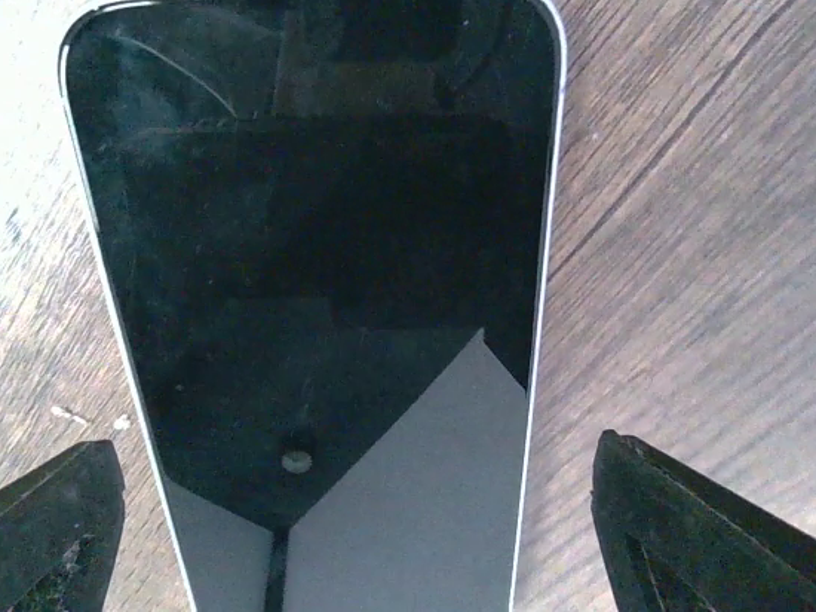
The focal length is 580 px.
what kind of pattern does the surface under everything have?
wood grain
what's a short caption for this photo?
gripper over a phone on a table
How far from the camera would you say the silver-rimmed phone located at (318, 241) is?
0.090 meters.
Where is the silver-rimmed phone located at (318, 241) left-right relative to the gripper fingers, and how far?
Left 0.006 meters.
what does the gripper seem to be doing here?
it looks like it's lining up to pick up the phone, with a finger on either side.
